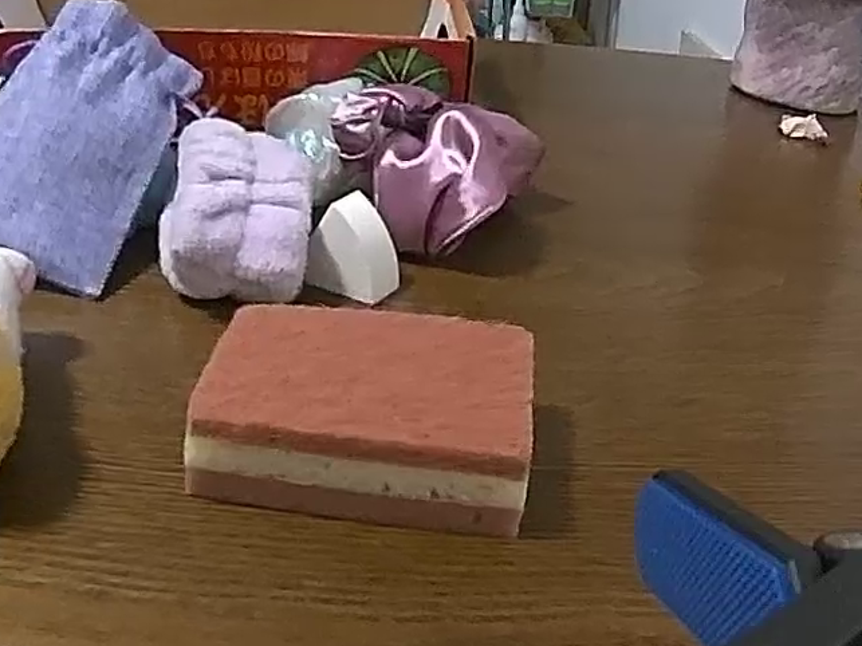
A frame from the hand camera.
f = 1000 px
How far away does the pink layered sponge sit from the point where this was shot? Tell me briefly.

Estimated at 27.8 centimetres.

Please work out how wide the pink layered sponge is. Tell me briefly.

It's about 9.9 centimetres across.

